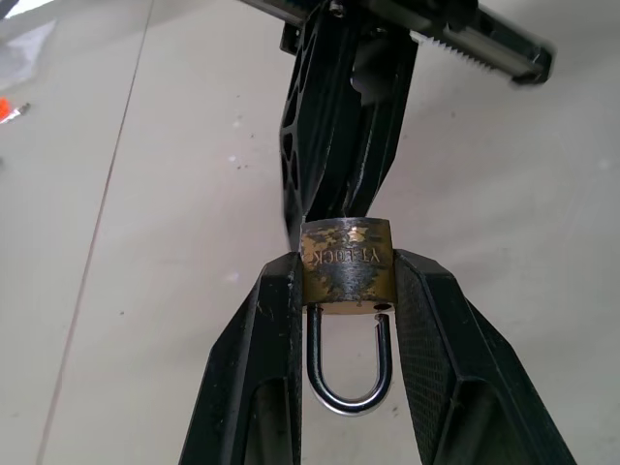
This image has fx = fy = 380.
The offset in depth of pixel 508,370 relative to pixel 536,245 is -4.1 inches.
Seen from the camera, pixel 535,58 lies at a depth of 5.0 inches.
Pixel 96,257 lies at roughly 9.4 inches from the camera.
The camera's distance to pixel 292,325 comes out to 2.7 inches.
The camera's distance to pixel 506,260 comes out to 6.5 inches.
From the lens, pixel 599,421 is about 5.0 inches away.
